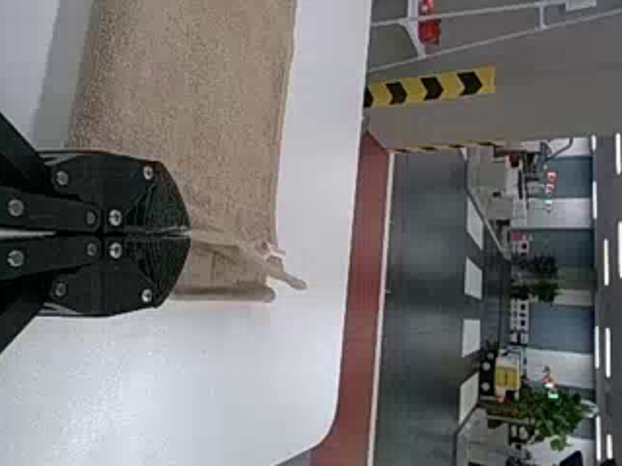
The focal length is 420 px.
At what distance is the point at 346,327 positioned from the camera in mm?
2494

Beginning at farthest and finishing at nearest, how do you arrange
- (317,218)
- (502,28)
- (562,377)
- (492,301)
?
(562,377) > (492,301) > (502,28) > (317,218)

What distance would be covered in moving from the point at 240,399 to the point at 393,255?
119.24 inches

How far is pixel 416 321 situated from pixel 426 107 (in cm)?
223.6

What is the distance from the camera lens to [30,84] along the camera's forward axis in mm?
205

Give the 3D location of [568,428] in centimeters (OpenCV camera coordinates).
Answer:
(458.7, 348.2, 724.8)

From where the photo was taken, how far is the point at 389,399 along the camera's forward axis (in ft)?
10.525

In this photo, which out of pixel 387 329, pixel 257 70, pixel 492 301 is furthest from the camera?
pixel 492 301

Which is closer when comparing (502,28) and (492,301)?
(502,28)

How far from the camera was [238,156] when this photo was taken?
311 mm

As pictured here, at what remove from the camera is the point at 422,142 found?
8.957 feet

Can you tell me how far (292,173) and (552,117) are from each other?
2.331 metres

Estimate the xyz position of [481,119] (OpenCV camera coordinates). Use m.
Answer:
(0.963, -0.643, 2.333)

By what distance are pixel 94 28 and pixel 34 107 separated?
5.5 centimetres

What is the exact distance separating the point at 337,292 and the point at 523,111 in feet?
7.112

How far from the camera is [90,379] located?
0.742ft

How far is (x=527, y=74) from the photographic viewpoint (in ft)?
6.218

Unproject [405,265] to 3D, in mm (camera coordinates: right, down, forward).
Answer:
(802, 272, 3547)

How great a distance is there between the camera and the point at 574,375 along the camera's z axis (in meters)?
12.182

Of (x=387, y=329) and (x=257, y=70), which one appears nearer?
(x=257, y=70)

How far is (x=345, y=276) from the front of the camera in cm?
47.7

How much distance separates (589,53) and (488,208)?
20.495 ft

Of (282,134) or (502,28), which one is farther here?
(502,28)
